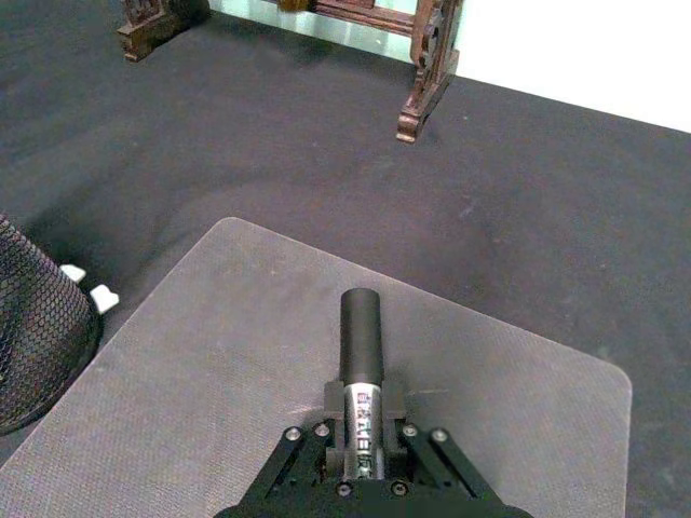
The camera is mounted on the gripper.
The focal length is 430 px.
- is the camera less than 10 centimetres away from the point at (284,100)
- no
- What distance is the point at (269,471) from the camera at? [cm]
- 12.0 centimetres
- The point at (659,135) is how far from the camera? [cm]
- 29.3 centimetres
